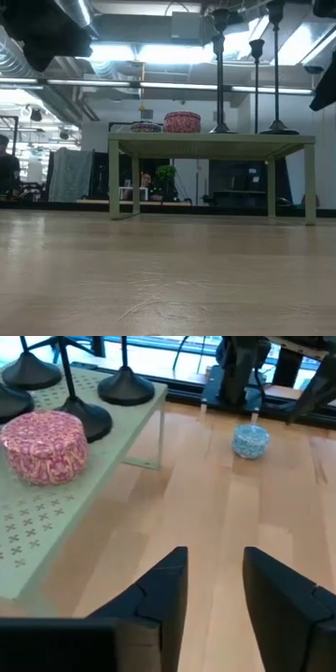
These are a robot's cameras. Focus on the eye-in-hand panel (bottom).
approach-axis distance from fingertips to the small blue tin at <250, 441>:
42 centimeters
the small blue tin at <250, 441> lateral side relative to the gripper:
right
